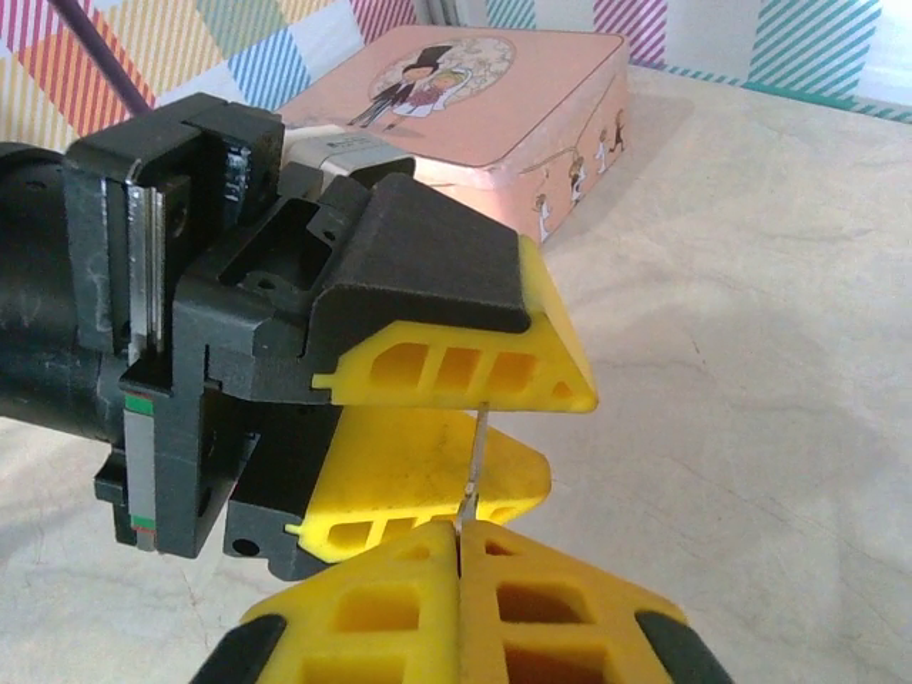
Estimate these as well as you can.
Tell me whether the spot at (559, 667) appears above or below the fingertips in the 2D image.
Below
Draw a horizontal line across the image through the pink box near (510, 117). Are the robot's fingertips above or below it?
Below
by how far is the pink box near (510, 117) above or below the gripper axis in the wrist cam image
44 millimeters up
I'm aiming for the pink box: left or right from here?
Right
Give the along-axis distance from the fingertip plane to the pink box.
327 millimeters
